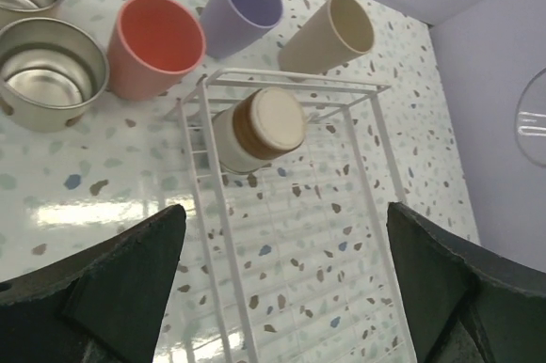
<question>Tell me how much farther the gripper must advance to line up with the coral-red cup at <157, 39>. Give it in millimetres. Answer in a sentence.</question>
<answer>For the fingertips to be even with the coral-red cup at <157, 39>, the arm must advance 253 millimetres.</answer>
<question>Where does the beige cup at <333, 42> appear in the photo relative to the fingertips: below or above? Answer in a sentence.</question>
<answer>In the photo, the beige cup at <333, 42> is above the fingertips.</answer>
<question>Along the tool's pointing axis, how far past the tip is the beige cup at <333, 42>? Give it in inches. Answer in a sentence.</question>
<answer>Looking down the gripper's axis, the fingertips are behind the beige cup at <333, 42> by 12.9 inches.</answer>
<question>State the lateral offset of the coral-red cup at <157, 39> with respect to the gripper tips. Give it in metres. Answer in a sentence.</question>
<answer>The lateral move that lines the hand up with the coral-red cup at <157, 39> is 0.144 metres left.</answer>
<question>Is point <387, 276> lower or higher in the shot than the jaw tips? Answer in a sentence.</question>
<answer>In the shot, point <387, 276> appears lower than the jaw tips.</answer>
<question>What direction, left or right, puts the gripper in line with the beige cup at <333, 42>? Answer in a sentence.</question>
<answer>With respect to the fingers, the beige cup at <333, 42> is located on the right.</answer>
